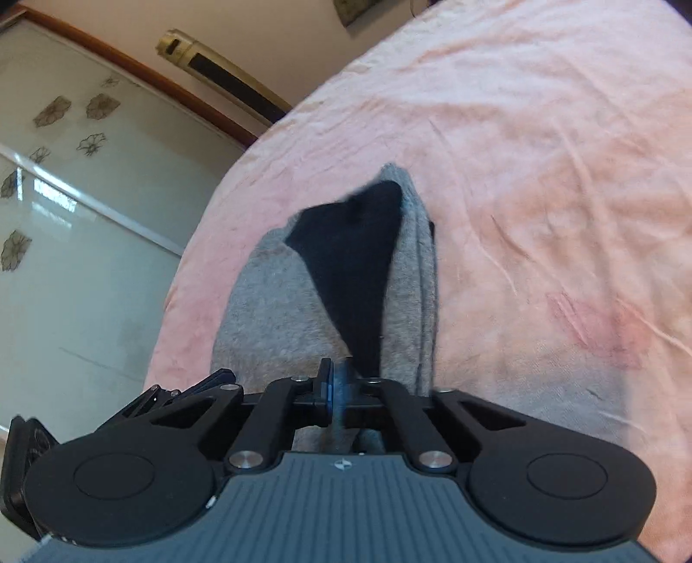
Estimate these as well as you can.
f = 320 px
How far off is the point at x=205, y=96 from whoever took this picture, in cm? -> 121.9
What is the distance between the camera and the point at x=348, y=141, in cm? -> 33.8
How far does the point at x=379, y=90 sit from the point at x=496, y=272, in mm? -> 307
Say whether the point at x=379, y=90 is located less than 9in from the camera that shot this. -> No.
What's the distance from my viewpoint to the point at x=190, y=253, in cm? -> 65.8
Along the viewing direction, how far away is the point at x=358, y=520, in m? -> 0.043
